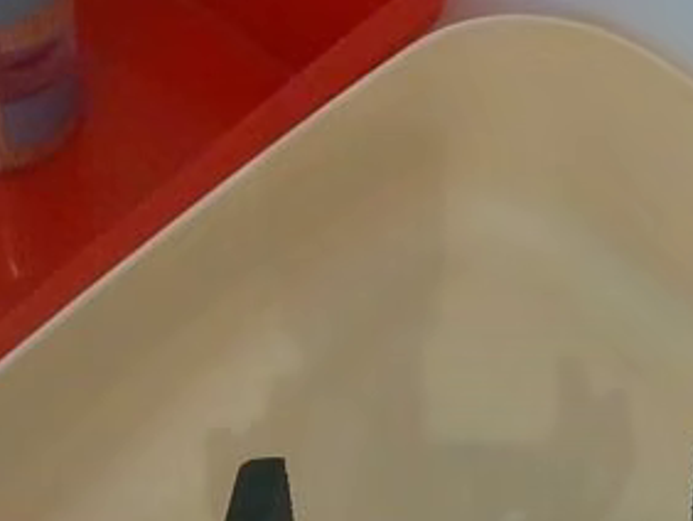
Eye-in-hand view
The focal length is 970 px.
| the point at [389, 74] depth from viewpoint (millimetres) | 232 |
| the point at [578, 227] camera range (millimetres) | 283 |
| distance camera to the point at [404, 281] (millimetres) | 278 |
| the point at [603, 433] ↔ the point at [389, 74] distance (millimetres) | 116 |
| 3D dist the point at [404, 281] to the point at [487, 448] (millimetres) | 53 |
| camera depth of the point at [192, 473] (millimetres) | 248 |
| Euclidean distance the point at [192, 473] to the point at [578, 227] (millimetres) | 130 |
